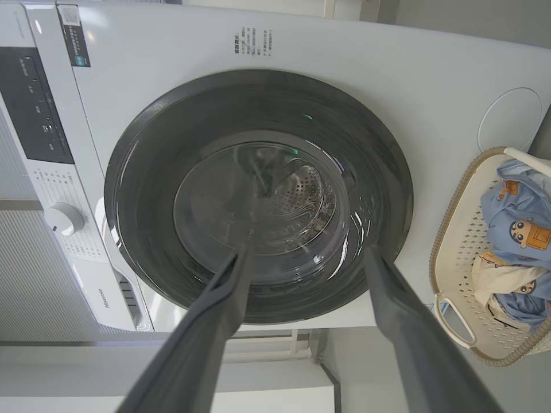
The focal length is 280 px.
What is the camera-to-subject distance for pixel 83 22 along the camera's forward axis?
0.319 meters

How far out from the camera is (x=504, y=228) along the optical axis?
1.159 feet

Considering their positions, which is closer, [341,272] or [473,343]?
[473,343]

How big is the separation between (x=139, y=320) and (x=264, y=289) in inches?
10.24

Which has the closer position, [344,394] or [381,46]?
[381,46]

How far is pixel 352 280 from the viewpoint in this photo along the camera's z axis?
0.507 m

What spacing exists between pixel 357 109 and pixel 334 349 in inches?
61.68

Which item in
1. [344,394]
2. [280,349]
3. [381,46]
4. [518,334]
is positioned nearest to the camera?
[381,46]

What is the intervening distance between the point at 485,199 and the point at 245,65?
39.1 centimetres

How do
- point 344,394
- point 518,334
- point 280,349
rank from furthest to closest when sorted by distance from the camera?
1. point 280,349
2. point 344,394
3. point 518,334

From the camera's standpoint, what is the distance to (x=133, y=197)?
41.1 cm

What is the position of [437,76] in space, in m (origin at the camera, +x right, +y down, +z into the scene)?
(0.214, -0.173, 0.355)

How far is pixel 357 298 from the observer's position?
56.9 cm

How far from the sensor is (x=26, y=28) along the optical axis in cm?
32.8

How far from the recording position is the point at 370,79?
35.6cm

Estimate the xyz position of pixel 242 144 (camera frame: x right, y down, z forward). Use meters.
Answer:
(-0.045, -0.085, 0.395)

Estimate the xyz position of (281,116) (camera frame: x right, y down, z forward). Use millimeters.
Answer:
(7, -110, 348)

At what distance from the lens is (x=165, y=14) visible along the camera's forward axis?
31.6cm

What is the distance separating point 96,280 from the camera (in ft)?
1.753

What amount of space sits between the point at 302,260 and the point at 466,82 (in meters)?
0.390

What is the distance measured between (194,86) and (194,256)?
0.985 ft

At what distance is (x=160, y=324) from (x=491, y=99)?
0.696 m

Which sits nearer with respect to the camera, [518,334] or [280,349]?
[518,334]
